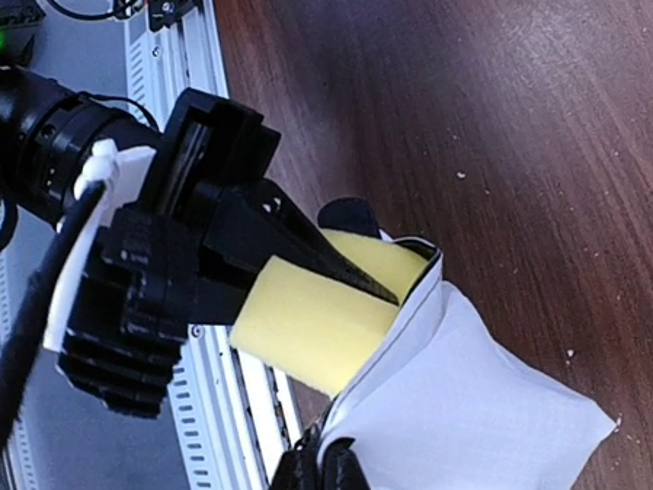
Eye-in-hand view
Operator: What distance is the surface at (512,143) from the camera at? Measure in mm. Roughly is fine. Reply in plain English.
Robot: Along the camera's viewing axis, the surface at (512,143) is 270 mm out.
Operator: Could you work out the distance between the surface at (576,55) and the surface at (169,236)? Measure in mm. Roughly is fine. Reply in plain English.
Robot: The distance separating the surface at (576,55) and the surface at (169,236) is roughly 254 mm.
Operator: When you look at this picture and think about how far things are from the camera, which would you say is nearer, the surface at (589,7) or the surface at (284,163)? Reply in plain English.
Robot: Looking at the surface at (589,7) and the surface at (284,163), the camera sits closer to the surface at (589,7).
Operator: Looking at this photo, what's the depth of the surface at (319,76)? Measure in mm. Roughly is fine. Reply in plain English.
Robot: The distance between the camera and the surface at (319,76) comes out to 345 mm.
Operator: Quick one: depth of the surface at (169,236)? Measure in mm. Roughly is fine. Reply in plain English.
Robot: The surface at (169,236) lies at roughly 112 mm from the camera.
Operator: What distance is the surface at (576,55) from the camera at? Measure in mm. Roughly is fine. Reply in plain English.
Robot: The distance between the camera and the surface at (576,55) comes out to 250 mm.
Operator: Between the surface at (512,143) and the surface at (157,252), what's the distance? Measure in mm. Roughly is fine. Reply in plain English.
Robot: The distance from the surface at (512,143) to the surface at (157,252) is 231 mm.
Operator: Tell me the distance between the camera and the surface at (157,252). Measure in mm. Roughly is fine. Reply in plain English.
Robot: The distance between the lens and the surface at (157,252) is 100 mm.
